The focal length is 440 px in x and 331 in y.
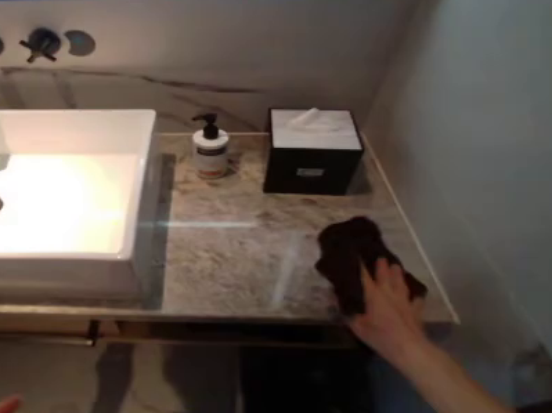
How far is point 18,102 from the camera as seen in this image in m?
0.814

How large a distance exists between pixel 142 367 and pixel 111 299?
0.842 meters

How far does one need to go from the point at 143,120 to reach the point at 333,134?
12.79 inches

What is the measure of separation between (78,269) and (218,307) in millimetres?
215

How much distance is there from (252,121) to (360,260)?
0.514m

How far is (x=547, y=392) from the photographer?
53.7 centimetres

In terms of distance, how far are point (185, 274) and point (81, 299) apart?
0.164m

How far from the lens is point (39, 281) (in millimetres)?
600

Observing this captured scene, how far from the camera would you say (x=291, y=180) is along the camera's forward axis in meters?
0.798

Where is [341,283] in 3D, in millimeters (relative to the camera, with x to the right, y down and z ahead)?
(69, 115, 544)

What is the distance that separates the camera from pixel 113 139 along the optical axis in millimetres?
769

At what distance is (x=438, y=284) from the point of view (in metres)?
0.723

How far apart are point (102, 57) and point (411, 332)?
28.68 inches

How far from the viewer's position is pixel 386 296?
561 millimetres

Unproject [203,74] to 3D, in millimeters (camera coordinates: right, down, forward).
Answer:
(-138, -345, 825)

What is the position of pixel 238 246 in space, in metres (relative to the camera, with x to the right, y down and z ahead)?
(-0.063, 0.087, 0.736)

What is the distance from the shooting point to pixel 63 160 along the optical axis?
2.628ft

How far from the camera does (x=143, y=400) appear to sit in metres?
1.242
